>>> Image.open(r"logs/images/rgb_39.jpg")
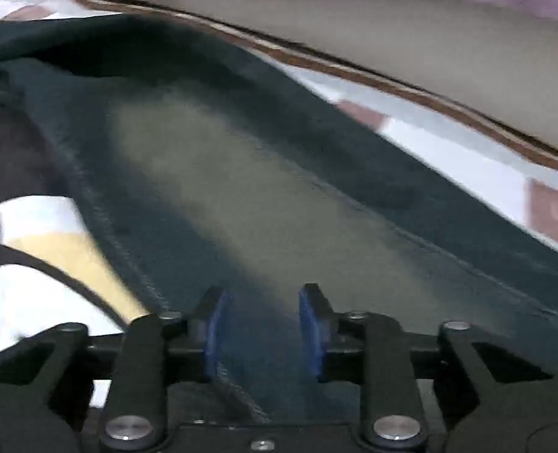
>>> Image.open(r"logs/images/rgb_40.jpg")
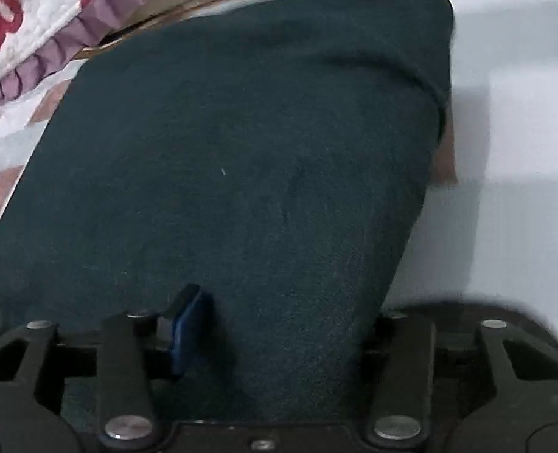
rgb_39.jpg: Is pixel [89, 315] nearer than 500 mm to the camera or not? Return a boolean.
true
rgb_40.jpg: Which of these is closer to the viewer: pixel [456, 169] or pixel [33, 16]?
pixel [456, 169]
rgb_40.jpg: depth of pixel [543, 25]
about 211 mm
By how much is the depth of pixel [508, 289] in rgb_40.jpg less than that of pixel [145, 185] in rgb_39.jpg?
125 mm
